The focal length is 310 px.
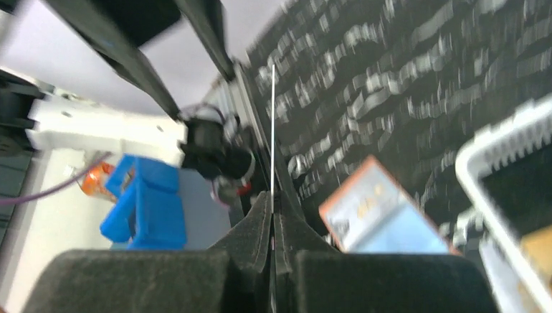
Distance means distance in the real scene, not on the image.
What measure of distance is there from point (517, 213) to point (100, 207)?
8.738ft

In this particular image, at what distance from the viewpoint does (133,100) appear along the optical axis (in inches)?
30.51

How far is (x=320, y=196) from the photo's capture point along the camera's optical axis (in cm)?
44.2

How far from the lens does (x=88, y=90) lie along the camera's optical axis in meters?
0.72

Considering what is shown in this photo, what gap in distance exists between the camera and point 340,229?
388 millimetres

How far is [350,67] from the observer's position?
47.5 centimetres

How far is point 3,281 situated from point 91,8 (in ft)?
7.50

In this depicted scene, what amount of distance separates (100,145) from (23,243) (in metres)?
2.08

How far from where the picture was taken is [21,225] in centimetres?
200.4

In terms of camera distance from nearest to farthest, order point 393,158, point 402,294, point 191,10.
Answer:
1. point 402,294
2. point 191,10
3. point 393,158

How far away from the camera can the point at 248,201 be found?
557 millimetres

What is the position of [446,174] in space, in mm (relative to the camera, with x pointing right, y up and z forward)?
(180, -19, 327)

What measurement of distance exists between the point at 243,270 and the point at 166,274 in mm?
13

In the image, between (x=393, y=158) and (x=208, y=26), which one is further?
(x=393, y=158)

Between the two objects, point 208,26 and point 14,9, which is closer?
point 208,26

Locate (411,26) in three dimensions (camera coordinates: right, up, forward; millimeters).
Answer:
(183, 175, 416)

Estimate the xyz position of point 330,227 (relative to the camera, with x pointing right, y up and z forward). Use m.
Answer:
(0.070, -0.092, 0.401)

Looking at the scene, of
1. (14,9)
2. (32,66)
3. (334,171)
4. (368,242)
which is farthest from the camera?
(32,66)

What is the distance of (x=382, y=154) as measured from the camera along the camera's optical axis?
390 millimetres

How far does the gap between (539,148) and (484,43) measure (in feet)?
0.46

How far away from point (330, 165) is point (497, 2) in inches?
10.66

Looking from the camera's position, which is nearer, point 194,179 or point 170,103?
point 170,103

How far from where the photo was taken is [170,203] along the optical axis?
2.335ft
